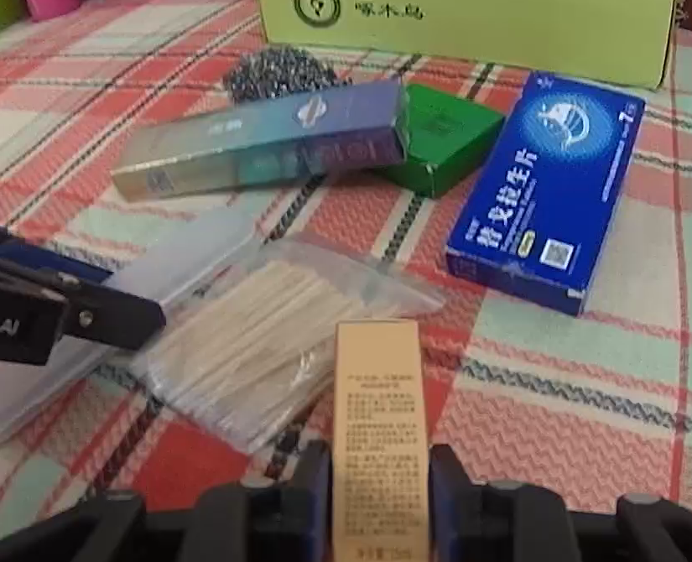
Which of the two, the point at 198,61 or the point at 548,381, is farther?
the point at 198,61

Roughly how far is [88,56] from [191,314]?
0.360m

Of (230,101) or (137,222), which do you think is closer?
(137,222)

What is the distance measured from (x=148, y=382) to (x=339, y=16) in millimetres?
295

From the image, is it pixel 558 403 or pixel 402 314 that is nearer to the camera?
pixel 558 403

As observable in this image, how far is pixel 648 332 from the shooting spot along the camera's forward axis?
0.705 ft

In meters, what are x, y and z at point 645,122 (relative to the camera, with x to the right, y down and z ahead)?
(0.173, -0.094, 0.325)

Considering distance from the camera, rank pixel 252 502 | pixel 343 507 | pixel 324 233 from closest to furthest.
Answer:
1. pixel 252 502
2. pixel 343 507
3. pixel 324 233

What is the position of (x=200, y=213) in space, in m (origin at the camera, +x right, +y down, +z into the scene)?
(-0.069, -0.032, 0.290)

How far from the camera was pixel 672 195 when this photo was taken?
0.909 ft

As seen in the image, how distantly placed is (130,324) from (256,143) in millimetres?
114

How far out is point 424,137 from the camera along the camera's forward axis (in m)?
0.286

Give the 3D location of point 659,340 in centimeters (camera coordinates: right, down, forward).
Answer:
(11.7, 2.1, 21.2)

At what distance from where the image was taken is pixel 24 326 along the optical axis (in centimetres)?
13.8

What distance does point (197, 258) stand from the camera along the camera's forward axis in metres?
0.244

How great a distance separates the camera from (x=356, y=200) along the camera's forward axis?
0.286 m

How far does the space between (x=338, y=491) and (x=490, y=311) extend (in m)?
0.120

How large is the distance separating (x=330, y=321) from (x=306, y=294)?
0.64 inches

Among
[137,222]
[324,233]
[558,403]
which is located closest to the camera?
[558,403]

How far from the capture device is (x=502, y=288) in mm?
234

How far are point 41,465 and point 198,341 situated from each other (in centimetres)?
7.2

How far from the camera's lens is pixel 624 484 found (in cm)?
17.1

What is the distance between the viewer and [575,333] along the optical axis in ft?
0.716
